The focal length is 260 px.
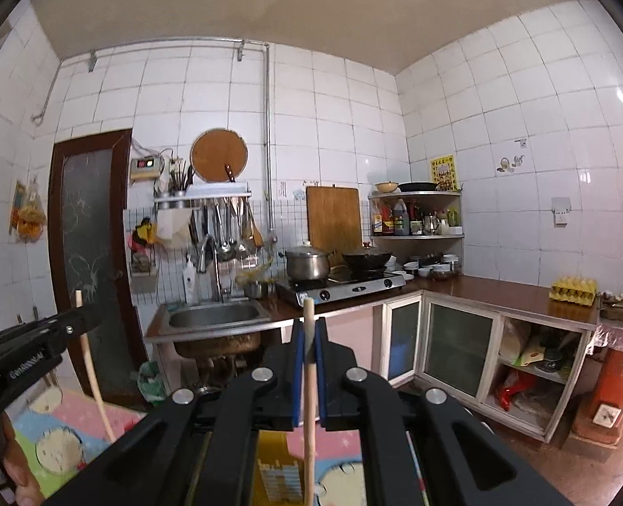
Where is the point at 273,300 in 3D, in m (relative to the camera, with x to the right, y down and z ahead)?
(-0.217, 0.270, 1.441)

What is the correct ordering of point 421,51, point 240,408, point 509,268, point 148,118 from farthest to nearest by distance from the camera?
point 421,51
point 509,268
point 148,118
point 240,408

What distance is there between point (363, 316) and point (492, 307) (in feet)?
2.330

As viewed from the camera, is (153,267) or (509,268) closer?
(153,267)

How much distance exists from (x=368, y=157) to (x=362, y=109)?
1.488ft

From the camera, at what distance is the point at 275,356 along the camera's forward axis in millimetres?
91

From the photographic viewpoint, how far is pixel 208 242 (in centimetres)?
133.3

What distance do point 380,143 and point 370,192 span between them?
48.0 centimetres

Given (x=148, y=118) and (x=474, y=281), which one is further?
(x=474, y=281)

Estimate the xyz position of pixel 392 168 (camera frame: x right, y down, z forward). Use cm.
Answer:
(71.0, -74.0, 210.1)

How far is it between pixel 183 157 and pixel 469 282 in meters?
2.051

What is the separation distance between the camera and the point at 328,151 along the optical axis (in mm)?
1821

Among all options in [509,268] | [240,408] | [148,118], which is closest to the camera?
[240,408]

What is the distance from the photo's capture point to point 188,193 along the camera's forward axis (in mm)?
1357

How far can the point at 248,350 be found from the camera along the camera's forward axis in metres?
1.141

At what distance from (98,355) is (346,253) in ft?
6.068

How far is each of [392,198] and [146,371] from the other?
2104 millimetres

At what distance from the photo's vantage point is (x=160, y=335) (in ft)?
2.947

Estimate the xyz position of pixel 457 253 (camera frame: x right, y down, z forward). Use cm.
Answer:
(115.4, -0.3, 180.5)

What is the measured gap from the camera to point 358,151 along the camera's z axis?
1939mm

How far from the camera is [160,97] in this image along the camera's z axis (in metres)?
1.272

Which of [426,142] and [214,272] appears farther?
[426,142]

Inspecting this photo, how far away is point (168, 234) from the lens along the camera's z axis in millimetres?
1236
